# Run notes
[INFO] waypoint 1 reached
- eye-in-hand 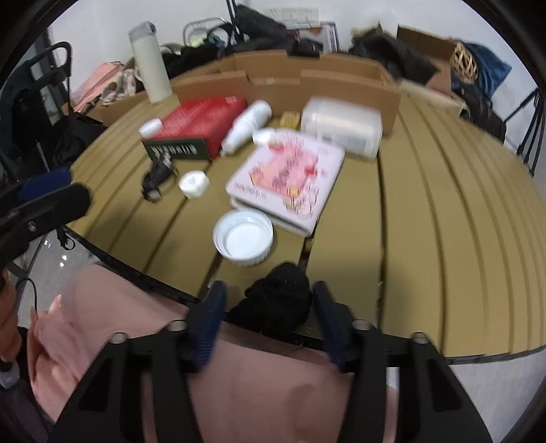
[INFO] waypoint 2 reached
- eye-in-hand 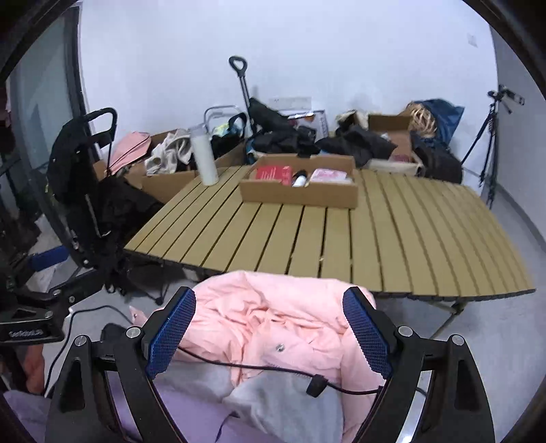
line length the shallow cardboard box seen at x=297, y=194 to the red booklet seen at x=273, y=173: 12.4 cm
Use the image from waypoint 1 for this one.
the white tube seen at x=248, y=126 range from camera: 21.5 cm
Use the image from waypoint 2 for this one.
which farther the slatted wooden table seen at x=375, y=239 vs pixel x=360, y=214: pixel x=360, y=214
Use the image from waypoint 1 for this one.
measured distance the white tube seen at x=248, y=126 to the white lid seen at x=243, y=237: 14.0 cm
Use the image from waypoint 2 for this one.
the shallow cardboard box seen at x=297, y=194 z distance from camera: 52.5 cm
